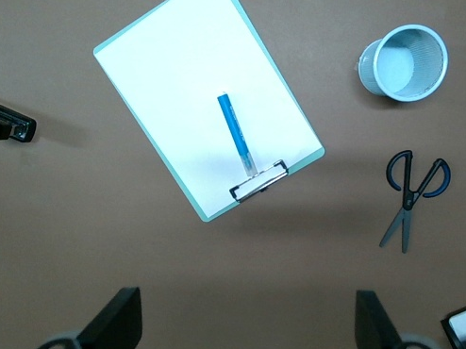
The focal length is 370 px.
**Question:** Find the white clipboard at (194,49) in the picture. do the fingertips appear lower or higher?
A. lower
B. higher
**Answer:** A

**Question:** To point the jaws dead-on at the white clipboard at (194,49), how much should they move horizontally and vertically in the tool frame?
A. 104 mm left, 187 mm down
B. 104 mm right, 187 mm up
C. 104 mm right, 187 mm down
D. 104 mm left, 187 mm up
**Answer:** D

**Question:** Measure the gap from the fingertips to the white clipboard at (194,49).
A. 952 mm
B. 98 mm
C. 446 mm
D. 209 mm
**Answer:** C

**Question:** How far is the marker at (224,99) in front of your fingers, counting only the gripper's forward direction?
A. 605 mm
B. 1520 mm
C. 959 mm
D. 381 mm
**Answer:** D

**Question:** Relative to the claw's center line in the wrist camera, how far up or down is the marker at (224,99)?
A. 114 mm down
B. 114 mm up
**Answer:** B

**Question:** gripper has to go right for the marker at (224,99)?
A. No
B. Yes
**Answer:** A

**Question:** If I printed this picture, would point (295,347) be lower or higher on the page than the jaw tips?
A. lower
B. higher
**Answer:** A

